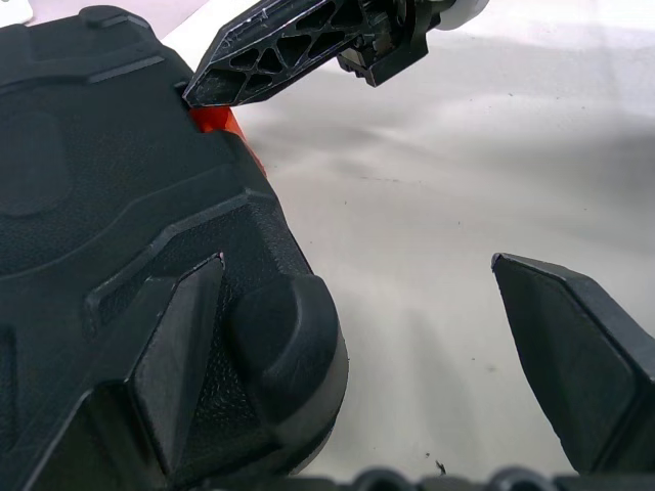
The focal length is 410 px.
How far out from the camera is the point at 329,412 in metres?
0.10

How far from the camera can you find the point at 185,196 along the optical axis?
118mm

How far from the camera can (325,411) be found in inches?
4.02

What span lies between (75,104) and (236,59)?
0.06 metres

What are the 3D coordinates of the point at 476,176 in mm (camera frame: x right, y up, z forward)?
(75, 35, 204)

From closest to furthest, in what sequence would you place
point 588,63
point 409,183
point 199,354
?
1. point 199,354
2. point 409,183
3. point 588,63

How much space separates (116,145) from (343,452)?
4.98 inches

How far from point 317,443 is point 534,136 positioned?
199 mm

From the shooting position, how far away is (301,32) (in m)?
0.14

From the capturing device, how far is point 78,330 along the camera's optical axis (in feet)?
0.32

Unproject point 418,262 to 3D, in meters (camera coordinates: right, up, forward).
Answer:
(0.038, -0.007, 0.172)

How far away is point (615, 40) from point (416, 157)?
20.5cm

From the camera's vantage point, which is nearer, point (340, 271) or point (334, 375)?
point (334, 375)

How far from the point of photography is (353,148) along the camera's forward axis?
0.714 feet

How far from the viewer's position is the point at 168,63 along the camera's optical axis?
0.17 meters

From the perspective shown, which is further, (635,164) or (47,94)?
(635,164)

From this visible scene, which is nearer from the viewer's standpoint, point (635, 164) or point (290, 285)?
point (290, 285)

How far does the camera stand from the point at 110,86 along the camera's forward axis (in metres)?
0.16

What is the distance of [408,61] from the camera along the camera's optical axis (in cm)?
17.0

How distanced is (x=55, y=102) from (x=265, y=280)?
0.385 feet

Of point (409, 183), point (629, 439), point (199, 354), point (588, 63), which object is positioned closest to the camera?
point (629, 439)

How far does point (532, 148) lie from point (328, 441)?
0.18 m

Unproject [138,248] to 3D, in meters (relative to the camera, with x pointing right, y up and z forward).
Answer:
(-0.051, -0.001, 0.108)
